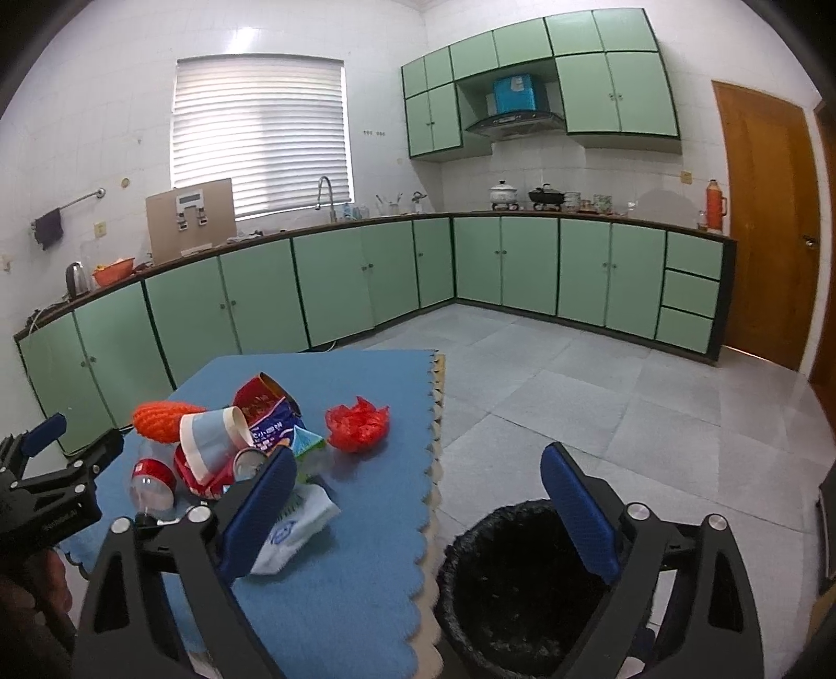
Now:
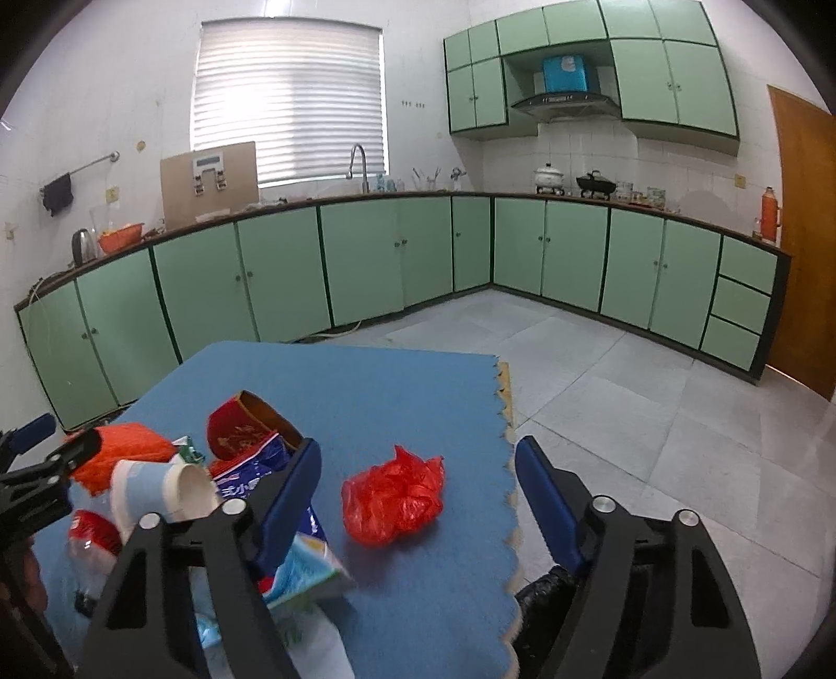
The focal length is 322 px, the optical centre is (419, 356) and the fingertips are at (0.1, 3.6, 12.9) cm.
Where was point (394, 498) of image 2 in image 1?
[356, 421]
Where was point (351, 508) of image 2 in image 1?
[330, 422]
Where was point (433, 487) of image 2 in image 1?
[381, 420]
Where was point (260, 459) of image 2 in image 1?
[273, 415]
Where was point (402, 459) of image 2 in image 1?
[361, 404]
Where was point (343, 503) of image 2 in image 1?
[326, 423]
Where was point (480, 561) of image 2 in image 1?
[411, 460]
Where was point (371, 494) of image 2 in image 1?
[341, 417]
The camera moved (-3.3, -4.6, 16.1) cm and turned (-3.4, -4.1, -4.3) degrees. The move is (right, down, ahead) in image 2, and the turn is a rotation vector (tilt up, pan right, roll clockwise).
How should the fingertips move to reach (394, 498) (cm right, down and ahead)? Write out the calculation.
Match in image 1: (356, 421)
Lens distortion: too large to triangulate
Estimated depth ≈ 19.3 cm
Right of the camera ≈ -1.6 cm
Down from the camera ≈ 9.1 cm
From the fingertips = (right, down, depth) - fingertips = (-1.6, 9.1, 19.3) - (0.1, 3.6, 12.9) = (-1.7, 5.5, 6.4) cm
Between the fingers? no
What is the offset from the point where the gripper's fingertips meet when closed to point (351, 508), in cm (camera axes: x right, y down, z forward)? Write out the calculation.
Match in image 1: (330, 422)
Lens distortion: too large to triangulate
Estimated depth ≈ 17.2 cm
Right of the camera ≈ -4.0 cm
Down from the camera ≈ 9.0 cm
From the fingertips = (right, down, depth) - fingertips = (-4.0, 9.0, 17.2) - (0.1, 3.6, 12.9) = (-4.1, 5.4, 4.3) cm
Between the fingers? no
